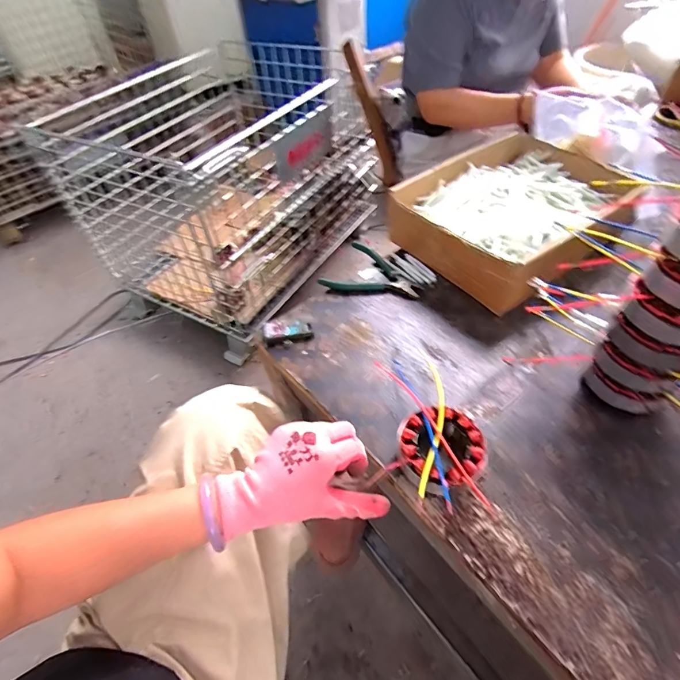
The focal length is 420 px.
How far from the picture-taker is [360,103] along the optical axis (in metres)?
1.197

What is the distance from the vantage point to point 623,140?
0.663 metres

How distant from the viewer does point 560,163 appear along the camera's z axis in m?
0.700

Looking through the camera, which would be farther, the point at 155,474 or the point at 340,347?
the point at 340,347

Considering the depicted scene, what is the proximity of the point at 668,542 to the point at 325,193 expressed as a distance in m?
1.136

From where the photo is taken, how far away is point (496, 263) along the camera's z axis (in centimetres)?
54.0

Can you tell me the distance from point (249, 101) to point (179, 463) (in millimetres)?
1569

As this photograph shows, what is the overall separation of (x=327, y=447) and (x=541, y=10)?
41.03 inches

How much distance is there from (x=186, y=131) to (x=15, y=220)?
2.971 feet

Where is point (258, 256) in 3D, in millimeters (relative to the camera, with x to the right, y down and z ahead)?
(-219, -225, 1124)

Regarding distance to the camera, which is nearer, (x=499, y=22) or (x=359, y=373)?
(x=359, y=373)

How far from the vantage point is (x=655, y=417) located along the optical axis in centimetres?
46.6

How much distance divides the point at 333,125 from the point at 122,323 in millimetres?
961

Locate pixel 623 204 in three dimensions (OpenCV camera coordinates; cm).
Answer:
(41.5, -19.8, 61.1)

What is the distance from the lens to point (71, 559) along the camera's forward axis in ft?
1.089

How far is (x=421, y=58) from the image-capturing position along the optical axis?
0.966 metres

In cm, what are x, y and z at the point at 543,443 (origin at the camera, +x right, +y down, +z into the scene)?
(22.2, 11.3, 45.6)

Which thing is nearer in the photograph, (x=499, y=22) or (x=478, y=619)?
(x=478, y=619)

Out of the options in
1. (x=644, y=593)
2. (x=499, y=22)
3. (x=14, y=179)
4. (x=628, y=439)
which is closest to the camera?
(x=644, y=593)

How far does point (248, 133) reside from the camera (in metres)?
0.939

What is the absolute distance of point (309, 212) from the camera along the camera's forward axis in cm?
123.3

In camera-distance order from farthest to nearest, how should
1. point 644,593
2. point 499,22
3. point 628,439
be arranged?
point 499,22
point 628,439
point 644,593

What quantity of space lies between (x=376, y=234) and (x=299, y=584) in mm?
1233
